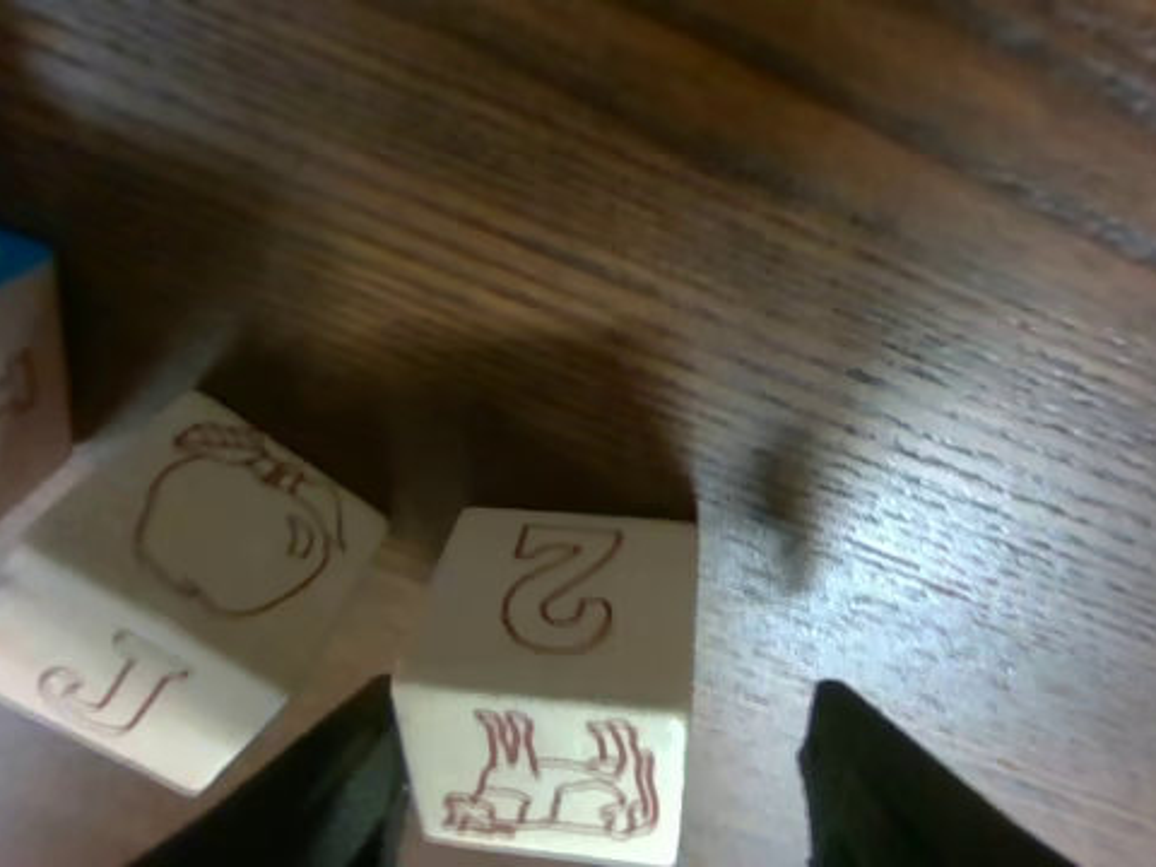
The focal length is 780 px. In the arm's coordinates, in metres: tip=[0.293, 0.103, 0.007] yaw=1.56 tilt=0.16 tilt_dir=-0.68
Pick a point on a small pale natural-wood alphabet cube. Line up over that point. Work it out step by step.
Small pale natural-wood alphabet cube: pixel (545, 665)
Spot straight below the gripper: (603, 718)
Gap right in the picture ≈ -0.005 m
Gap up in the picture ≈ 0.016 m
Picture right, in the arm's axes = (cos(yaw), sin(yaw)) = (cos(1.56), sin(1.56)) = (0.011, 1.000)
Picture up, in the arm's axes = (-sin(yaw), cos(yaw)) = (-1.000, 0.011)
Move = gap right × picture right + gap up × picture up = -0.005 × (0.011, 1.000) + 0.016 × (-1.000, 0.011) = (-0.016, -0.005) m
New position = tip + move = (0.293, 0.103) + (-0.016, -0.005) = (0.277, 0.098) m
Length of the move = √((-0.016)² + (-0.005)²) = 0.017 m
Lined up before the move (within 0.02 m)? 0.017 < 0.02, so yes
